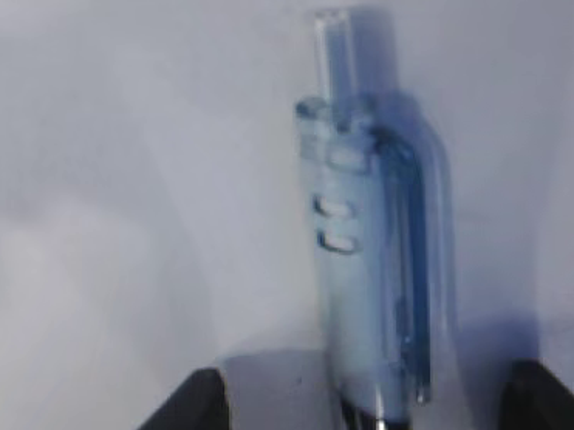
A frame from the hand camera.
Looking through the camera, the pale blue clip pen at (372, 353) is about four inches away.
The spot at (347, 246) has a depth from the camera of four inches.
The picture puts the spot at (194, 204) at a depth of four inches.
